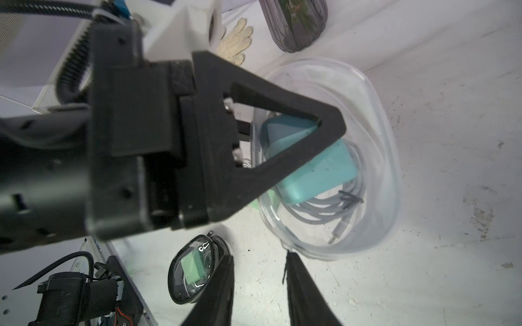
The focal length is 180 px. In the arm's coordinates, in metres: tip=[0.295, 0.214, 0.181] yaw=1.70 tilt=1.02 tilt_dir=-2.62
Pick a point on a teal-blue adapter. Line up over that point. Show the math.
Teal-blue adapter: pixel (319, 172)
Where the gripper would land: (329, 258)
Offset right in the image ~ 0.036 m (as if seen from straight overhead; perspective puts the point's pixel left of the landing spot)
Offset up in the image ~ 0.042 m
Image right, in the arm's axes = (cos(yaw), sin(yaw)) = (cos(1.70), sin(1.70)) = (-0.129, 0.992)
Image up, in the arm's axes = (-sin(yaw), cos(yaw)) = (-0.992, -0.129)
Move = offset right * image right + offset up * image up = 0.036 * (-0.129, 0.992) + 0.042 * (-0.992, -0.129) = (-0.046, 0.030) m
Target = tip + move = (0.295, 0.214) + (-0.046, 0.030) = (0.249, 0.244) m
Length of the move = sqrt((-0.046)**2 + 0.030**2) = 0.055 m
Lined up before moving (within 0.02 m)? 0.055 >= 0.02, so no
